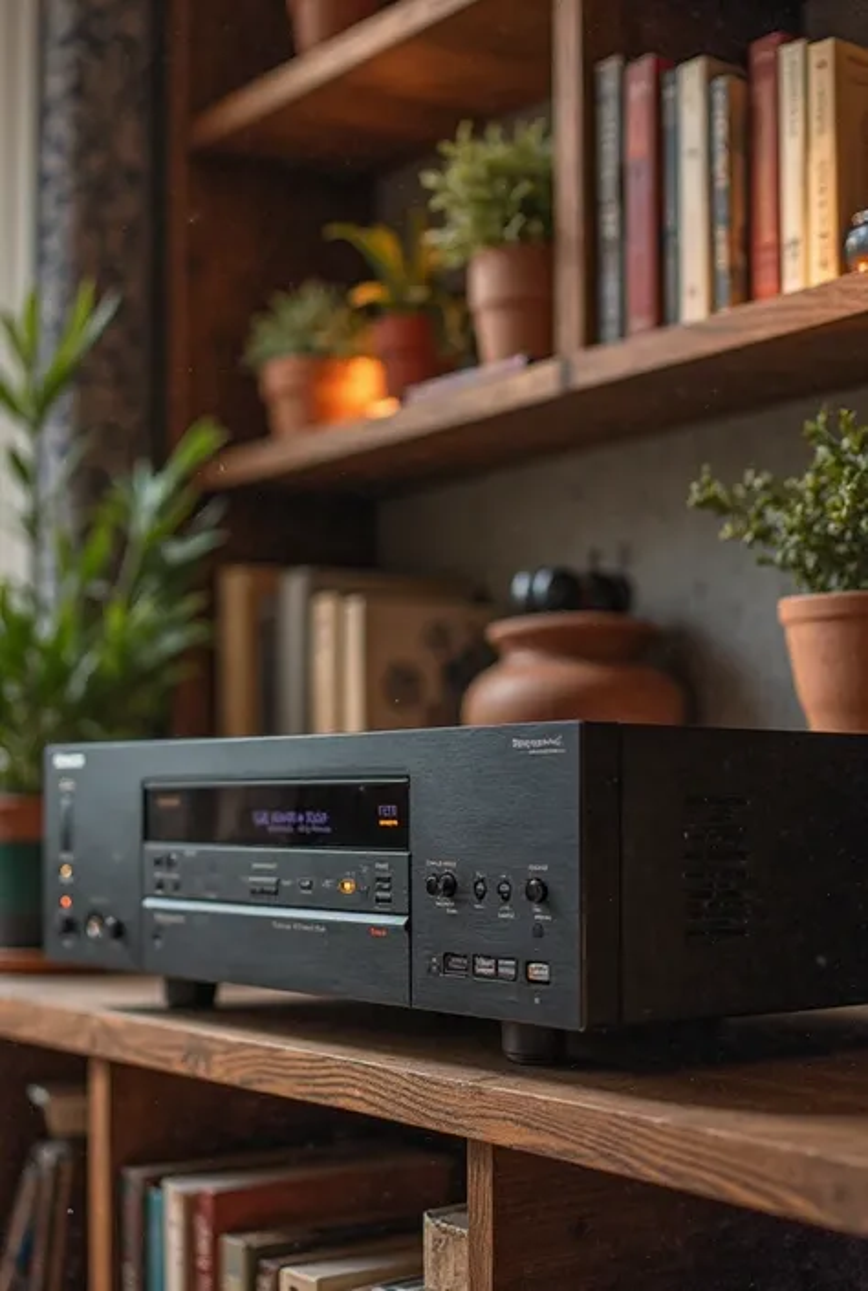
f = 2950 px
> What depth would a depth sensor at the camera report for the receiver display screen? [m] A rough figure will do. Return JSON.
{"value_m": 2.1}
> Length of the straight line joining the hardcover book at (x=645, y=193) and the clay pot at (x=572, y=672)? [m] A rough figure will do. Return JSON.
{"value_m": 0.4}
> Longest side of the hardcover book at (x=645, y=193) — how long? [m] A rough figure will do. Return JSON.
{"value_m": 0.2}
